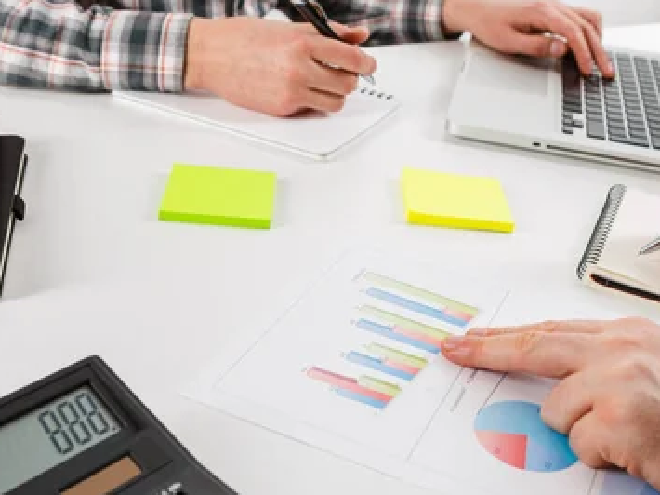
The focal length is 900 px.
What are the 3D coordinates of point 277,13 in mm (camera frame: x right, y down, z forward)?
(-91, -405, 1578)

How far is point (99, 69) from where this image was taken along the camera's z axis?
3.19 ft

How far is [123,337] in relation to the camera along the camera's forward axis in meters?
0.63

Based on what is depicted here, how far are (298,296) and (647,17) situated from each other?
2.51 m

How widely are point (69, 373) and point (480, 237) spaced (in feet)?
1.35

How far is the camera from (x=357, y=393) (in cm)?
60

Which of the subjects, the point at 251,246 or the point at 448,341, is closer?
the point at 448,341

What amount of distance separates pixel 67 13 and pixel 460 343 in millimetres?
632

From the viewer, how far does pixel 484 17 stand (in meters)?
1.20

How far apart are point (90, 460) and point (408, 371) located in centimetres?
23

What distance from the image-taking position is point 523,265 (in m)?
0.77

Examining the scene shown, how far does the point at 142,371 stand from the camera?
1.98 feet

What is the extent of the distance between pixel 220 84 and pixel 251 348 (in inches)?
16.6

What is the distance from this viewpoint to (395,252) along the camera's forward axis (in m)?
0.76

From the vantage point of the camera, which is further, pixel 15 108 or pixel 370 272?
pixel 15 108

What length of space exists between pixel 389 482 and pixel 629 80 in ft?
2.59

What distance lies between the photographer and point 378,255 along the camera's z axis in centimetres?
75

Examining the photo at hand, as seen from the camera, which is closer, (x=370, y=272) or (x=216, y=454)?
(x=216, y=454)

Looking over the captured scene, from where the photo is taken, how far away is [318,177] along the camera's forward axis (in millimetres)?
868

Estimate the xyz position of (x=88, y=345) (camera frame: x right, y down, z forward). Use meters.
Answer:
(-0.17, 0.07, 0.62)

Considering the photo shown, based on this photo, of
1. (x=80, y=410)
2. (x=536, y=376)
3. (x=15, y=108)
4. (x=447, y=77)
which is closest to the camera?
(x=80, y=410)

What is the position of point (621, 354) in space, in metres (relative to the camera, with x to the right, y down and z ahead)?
(0.19, 0.07, 0.59)

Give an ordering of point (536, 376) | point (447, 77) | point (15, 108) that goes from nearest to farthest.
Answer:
point (536, 376), point (15, 108), point (447, 77)
